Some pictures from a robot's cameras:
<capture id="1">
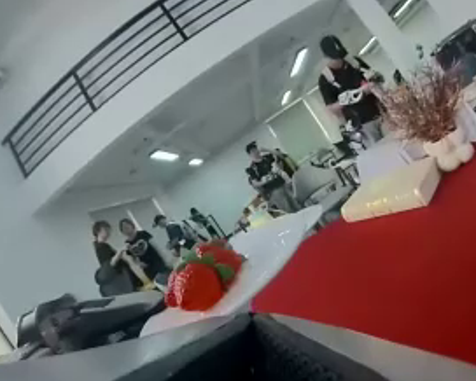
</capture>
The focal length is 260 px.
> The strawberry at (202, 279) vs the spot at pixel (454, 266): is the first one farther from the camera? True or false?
false
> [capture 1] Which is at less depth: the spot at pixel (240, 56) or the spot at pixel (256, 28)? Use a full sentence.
Out of the spot at pixel (240, 56) and the spot at pixel (256, 28), closest to the camera is the spot at pixel (256, 28).
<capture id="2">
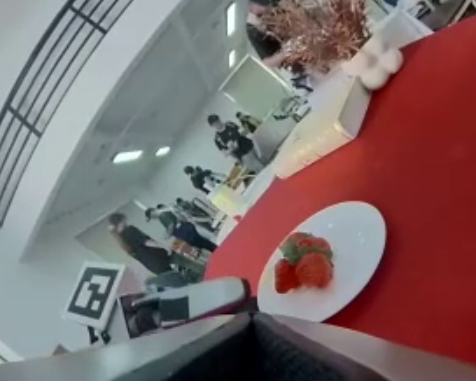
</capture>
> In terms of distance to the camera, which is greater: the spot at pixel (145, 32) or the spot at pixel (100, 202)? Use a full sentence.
Between the spot at pixel (145, 32) and the spot at pixel (100, 202), the more distant from the lens is the spot at pixel (100, 202).
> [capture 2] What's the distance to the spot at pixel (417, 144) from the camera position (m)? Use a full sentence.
From the lens, the spot at pixel (417, 144) is about 0.24 m away.
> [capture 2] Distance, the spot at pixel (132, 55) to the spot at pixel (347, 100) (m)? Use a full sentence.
The actual distance between the spot at pixel (132, 55) and the spot at pixel (347, 100) is close to 2.94 m.
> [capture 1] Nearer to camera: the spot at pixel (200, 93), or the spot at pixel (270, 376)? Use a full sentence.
Between the spot at pixel (200, 93) and the spot at pixel (270, 376), the one closer to the camera is the spot at pixel (270, 376).
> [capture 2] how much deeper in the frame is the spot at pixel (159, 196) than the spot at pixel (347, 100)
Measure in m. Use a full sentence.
Measured from the camera, the spot at pixel (159, 196) sits behind the spot at pixel (347, 100) by 4.59 m.
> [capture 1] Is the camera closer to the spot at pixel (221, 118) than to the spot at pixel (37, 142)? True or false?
false
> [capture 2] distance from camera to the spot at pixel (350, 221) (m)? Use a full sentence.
In camera coordinates, the spot at pixel (350, 221) has a depth of 0.25 m.
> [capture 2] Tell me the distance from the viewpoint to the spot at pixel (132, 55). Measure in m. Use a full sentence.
From the lens, the spot at pixel (132, 55) is about 2.65 m away.
